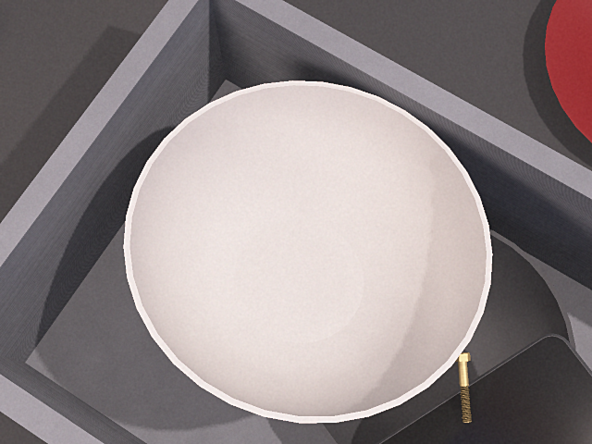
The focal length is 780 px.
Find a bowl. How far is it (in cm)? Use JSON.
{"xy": [308, 252], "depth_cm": 46.1}
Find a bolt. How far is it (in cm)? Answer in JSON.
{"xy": [464, 386], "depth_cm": 41.5}
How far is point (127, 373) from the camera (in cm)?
49.4
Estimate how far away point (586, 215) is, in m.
0.42
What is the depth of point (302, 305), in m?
0.45
